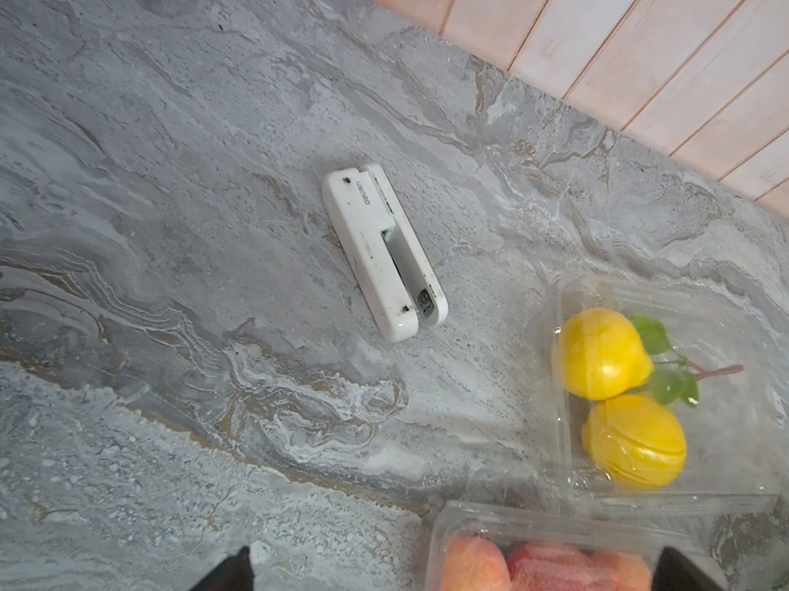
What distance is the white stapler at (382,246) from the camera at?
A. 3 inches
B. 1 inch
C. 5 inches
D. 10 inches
D.
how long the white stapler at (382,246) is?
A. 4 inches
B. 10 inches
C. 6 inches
A.
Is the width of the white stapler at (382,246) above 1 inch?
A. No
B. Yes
B.
